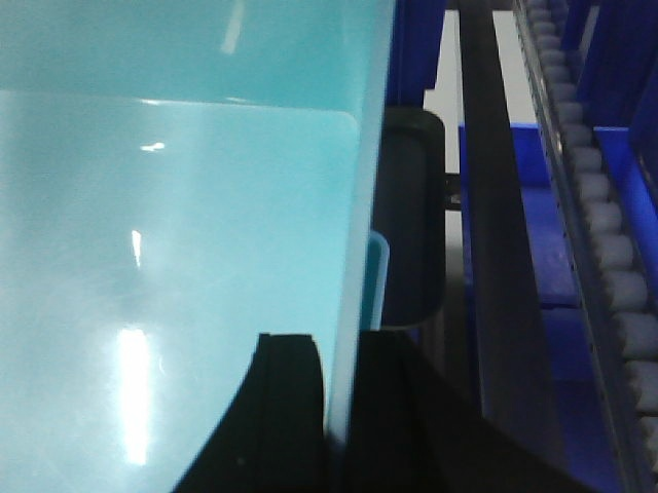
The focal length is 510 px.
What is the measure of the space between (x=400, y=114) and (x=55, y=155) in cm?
31.7

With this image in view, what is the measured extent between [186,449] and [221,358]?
0.033 m

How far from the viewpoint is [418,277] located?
1.319 feet

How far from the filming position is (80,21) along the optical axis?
21.6 centimetres

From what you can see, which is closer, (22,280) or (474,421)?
(474,421)

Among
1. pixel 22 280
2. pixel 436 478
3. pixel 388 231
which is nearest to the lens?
pixel 436 478

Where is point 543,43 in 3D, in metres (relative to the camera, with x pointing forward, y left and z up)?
(0.611, -0.258, 0.222)

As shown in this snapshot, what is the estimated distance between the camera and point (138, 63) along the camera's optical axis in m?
0.224

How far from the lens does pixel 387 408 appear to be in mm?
84

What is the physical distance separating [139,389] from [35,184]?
0.102m

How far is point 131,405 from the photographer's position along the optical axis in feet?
0.609

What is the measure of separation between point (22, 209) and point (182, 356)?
3.83 inches

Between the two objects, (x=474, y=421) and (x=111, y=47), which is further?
(x=111, y=47)

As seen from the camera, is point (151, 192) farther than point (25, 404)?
Yes

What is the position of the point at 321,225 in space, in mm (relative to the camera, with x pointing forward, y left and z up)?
(218, 3, 2)

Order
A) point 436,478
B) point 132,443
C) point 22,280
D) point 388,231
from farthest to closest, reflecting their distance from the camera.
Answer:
point 388,231 → point 22,280 → point 132,443 → point 436,478

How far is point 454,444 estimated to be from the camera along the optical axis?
71 millimetres

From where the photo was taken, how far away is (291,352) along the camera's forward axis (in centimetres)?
10.0

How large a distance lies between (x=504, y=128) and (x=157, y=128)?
0.310 metres

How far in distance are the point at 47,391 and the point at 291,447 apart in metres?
0.155

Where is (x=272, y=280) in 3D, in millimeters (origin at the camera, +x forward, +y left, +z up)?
(208, 22, -21)

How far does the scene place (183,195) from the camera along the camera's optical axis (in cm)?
21.7

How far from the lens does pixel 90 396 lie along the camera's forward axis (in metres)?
0.189
